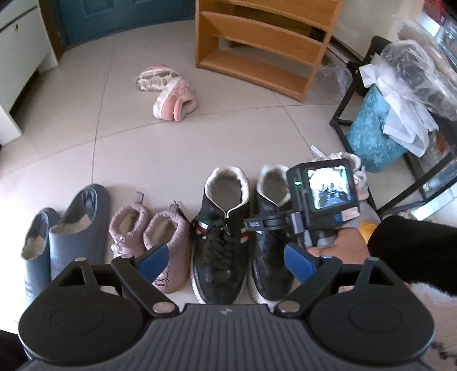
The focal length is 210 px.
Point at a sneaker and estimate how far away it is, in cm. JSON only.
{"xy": [219, 259], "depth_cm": 33.4}
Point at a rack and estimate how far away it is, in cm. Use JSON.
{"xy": [226, 19], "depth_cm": 49.5}
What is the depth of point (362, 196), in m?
0.433
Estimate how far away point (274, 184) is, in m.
0.396
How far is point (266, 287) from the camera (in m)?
0.320
